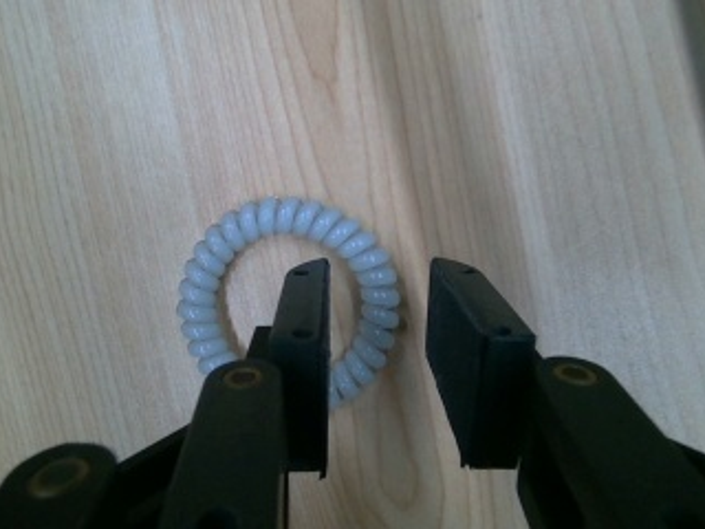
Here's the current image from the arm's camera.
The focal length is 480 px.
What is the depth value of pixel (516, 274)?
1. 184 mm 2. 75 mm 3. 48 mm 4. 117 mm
4. 117 mm
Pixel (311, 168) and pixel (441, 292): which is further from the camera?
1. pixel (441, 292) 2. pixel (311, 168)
2. pixel (311, 168)
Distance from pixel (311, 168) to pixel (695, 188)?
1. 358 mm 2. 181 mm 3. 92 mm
3. 92 mm
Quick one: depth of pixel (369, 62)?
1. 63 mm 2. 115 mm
2. 115 mm
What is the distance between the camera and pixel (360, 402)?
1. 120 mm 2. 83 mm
1. 120 mm
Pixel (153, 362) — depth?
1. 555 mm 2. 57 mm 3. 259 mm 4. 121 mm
4. 121 mm
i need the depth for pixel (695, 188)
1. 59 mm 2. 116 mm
2. 116 mm
